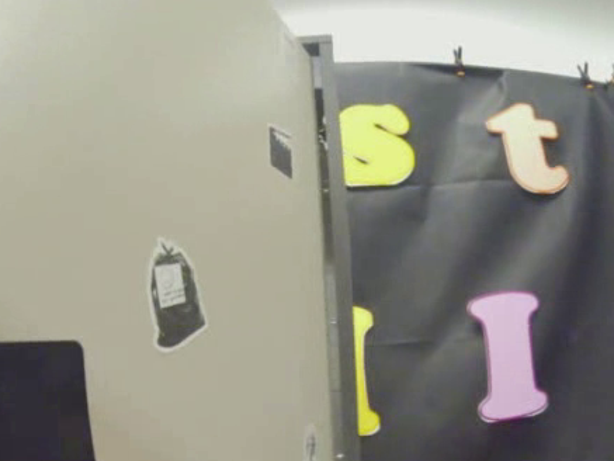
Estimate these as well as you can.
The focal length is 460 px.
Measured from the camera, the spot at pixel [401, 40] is 1167 mm away.
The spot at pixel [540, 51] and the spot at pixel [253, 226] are 1219 mm apart.
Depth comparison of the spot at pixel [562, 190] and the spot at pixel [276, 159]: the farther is the spot at pixel [562, 190].
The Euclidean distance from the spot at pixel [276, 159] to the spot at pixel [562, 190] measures 851 mm.
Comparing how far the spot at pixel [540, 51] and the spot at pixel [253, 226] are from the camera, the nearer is the spot at pixel [253, 226].
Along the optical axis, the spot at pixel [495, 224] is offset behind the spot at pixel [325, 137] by 479 mm.
